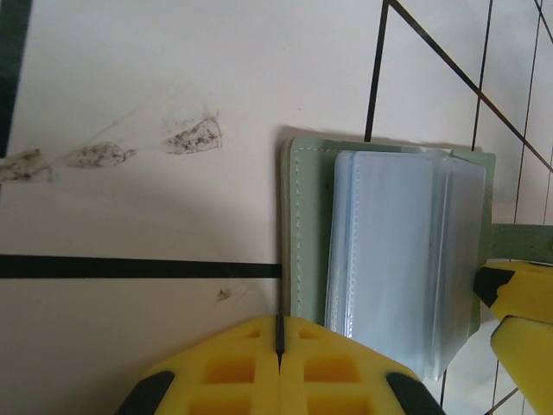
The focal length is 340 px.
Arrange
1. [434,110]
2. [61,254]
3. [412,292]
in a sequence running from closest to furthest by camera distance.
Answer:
[61,254]
[412,292]
[434,110]

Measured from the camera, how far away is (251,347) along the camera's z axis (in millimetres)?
74

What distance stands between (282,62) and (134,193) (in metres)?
0.053

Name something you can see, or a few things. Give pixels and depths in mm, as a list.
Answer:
- card holder [304,225]: 96 mm

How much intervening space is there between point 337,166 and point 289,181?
16mm

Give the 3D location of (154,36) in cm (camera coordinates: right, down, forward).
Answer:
(-2.4, -3.5, 6.9)

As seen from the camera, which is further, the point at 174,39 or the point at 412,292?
the point at 412,292

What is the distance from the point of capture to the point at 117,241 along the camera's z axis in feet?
0.219

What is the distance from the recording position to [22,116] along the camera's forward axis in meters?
0.055

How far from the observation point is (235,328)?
8.3cm

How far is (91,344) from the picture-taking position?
65 mm

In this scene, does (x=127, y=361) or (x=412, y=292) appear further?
(x=412, y=292)

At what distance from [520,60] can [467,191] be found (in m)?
0.140

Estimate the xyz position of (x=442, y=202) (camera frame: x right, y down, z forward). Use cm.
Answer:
(7.1, -0.3, 14.4)

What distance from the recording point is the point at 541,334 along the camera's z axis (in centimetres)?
11.7

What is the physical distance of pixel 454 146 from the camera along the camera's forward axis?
170 millimetres

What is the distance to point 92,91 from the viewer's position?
62 millimetres

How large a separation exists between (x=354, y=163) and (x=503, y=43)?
0.602 feet
